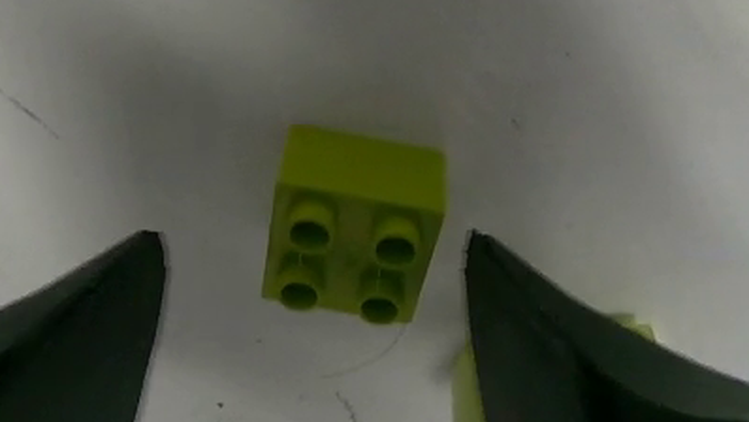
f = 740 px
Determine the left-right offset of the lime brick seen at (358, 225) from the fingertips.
9 millimeters right.

